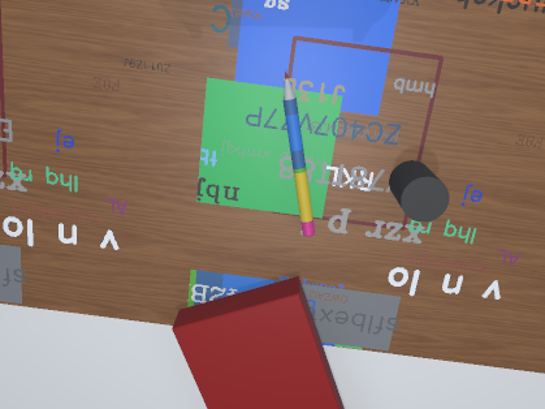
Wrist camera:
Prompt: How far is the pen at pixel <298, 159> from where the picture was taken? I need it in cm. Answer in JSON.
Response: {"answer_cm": 34.1}

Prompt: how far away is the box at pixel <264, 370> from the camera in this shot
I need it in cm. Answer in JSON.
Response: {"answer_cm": 37.3}

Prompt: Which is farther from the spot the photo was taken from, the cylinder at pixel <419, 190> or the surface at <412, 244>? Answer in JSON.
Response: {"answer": "surface at <412, 244>"}

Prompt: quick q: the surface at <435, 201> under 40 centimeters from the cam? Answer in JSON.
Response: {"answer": true}

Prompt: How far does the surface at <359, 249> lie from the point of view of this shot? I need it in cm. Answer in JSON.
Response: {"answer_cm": 37.0}

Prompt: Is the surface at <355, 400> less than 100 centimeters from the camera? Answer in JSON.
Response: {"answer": true}

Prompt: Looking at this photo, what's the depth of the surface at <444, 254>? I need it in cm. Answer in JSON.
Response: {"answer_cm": 36.9}

